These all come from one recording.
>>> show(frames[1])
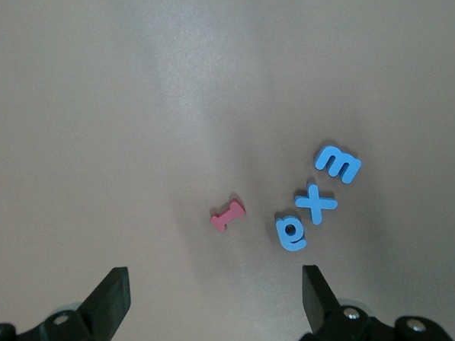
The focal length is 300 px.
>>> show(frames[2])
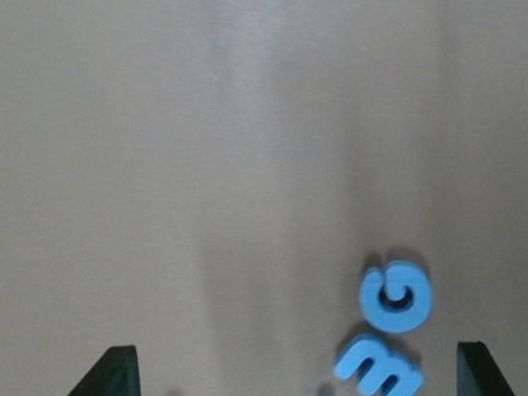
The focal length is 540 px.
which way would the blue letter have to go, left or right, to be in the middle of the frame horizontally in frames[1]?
left
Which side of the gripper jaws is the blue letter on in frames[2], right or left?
right
